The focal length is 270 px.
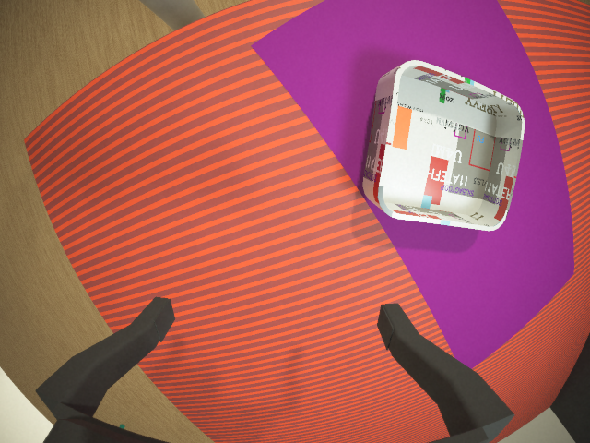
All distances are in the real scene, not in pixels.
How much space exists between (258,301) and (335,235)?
105 mm

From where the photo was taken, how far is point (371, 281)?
272 mm

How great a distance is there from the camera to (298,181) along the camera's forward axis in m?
0.238

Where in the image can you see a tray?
(442, 149)

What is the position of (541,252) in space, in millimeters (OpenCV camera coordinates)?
(358, 45, 278)

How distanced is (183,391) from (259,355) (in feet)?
0.499

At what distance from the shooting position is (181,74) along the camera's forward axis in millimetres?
202

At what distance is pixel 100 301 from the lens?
271 millimetres

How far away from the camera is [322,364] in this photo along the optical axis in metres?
0.308

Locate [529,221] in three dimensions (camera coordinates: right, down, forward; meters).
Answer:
(0.306, 0.001, 0.261)

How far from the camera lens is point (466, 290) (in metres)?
0.285

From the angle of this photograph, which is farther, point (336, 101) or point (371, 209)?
point (371, 209)

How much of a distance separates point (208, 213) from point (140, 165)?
0.271ft

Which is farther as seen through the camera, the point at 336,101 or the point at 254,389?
the point at 254,389

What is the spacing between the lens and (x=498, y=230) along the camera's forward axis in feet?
0.859

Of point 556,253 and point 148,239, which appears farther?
point 556,253

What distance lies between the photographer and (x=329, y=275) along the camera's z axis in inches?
10.54

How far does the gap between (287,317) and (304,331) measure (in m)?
0.030
